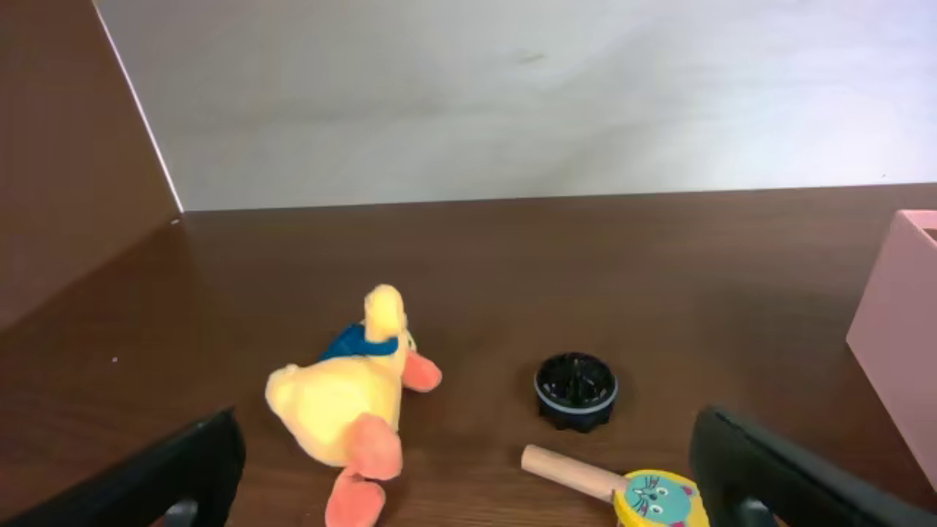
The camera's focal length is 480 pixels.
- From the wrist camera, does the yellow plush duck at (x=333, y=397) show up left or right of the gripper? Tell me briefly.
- It's left for the yellow plush duck at (x=333, y=397).
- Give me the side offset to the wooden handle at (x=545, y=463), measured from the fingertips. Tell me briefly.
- That's 4.3 cm right.
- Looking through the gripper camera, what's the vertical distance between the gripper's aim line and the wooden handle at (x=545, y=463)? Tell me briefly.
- Roughly 14.7 cm down.
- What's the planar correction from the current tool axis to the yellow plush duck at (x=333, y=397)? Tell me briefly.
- You'd move 7.7 cm left and 11.2 cm down.
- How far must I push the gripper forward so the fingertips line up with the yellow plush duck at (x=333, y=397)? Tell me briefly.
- 13.6 cm.
